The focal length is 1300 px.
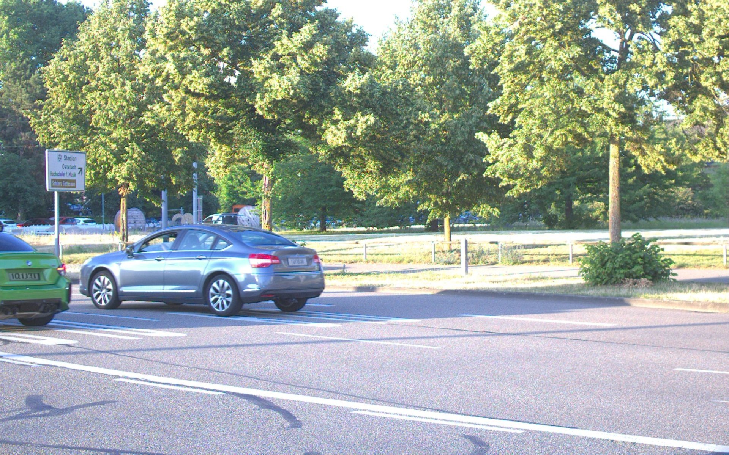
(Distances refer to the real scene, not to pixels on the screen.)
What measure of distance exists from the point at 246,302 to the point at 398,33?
2020 centimetres

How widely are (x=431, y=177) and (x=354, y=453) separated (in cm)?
2970

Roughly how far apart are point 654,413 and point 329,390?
9.41 feet

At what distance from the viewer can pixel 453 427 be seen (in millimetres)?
9613

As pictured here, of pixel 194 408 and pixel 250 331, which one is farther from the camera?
pixel 250 331

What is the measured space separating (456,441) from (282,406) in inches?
74.3

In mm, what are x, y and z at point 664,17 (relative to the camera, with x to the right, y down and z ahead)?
(6638, -4487, 28587)

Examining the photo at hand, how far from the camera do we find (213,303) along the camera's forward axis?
68.7 ft

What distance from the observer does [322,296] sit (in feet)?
66.9

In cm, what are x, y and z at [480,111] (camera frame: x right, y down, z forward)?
(347, -324, 3797)

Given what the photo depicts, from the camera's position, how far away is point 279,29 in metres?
32.5

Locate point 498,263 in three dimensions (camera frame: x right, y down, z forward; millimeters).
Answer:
(3869, 1153, 36988)

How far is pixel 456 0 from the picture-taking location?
132 ft

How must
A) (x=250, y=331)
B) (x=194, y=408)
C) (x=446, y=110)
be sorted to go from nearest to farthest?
(x=194, y=408), (x=250, y=331), (x=446, y=110)

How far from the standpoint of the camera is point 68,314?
56.4 ft

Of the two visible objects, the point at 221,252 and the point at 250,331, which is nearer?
the point at 250,331

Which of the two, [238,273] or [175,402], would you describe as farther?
[238,273]

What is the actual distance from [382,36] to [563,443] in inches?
1005

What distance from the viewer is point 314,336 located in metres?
17.1

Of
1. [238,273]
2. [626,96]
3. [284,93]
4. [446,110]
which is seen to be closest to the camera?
[238,273]

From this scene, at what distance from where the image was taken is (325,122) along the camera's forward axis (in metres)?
33.0

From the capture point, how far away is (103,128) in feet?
155

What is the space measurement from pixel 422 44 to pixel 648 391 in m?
28.2
